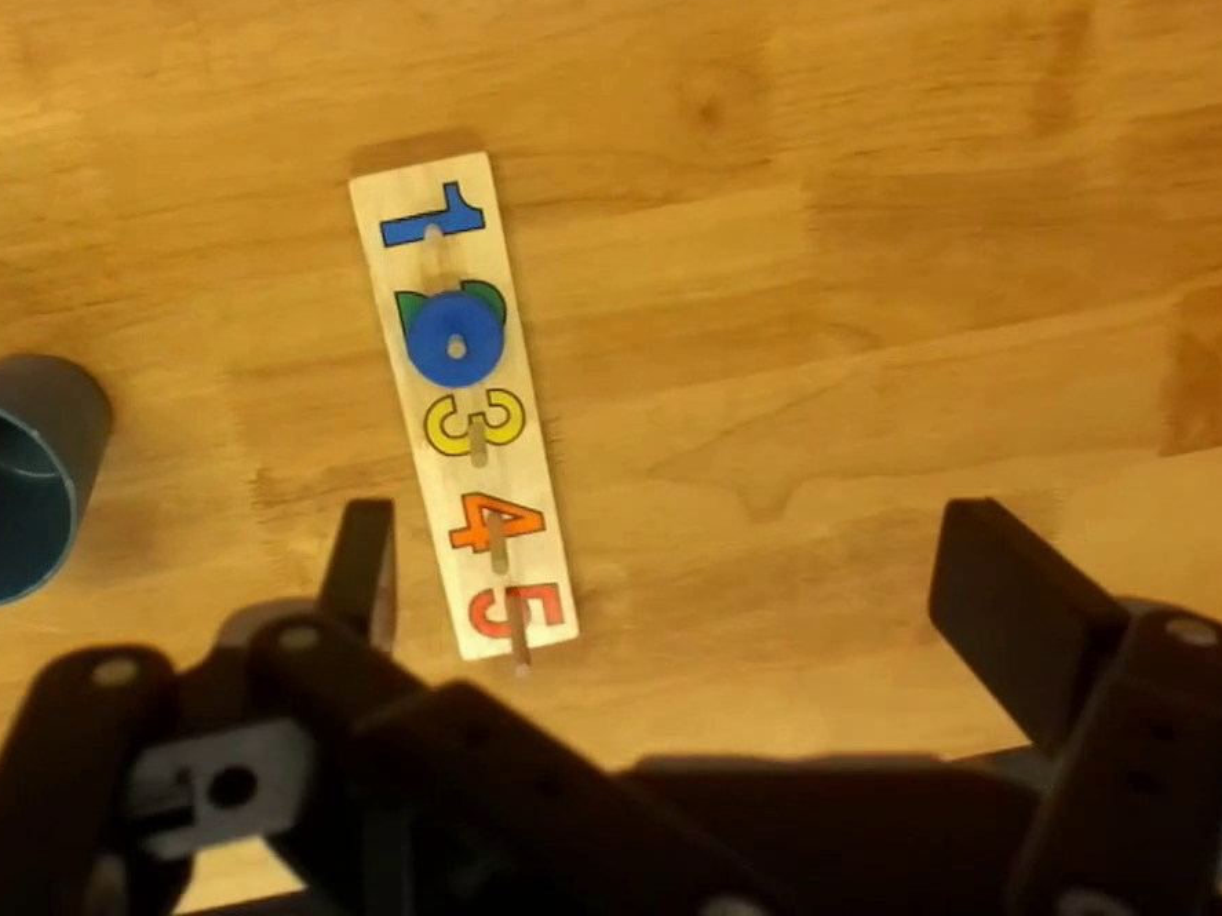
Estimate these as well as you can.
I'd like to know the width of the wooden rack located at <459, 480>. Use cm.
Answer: 5.3 centimetres
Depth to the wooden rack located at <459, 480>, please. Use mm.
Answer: 411 millimetres
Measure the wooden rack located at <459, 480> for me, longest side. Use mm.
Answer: 205 millimetres
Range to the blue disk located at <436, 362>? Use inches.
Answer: 15.1 inches
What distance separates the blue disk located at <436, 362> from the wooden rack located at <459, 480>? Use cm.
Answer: 5.4 centimetres
